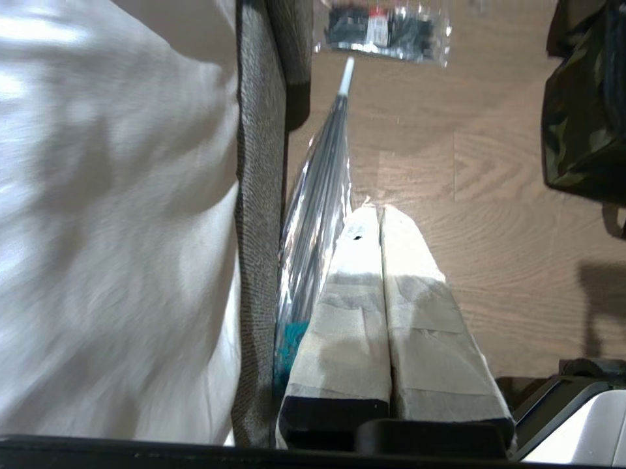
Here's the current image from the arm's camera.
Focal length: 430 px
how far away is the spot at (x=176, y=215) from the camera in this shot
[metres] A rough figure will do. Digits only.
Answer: 0.22
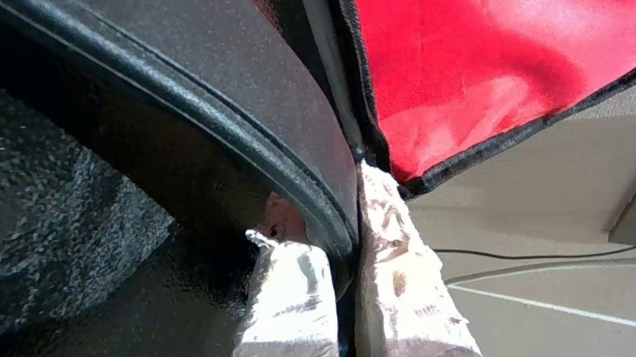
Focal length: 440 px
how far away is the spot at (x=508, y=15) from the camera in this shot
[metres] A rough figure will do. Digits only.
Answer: 0.21
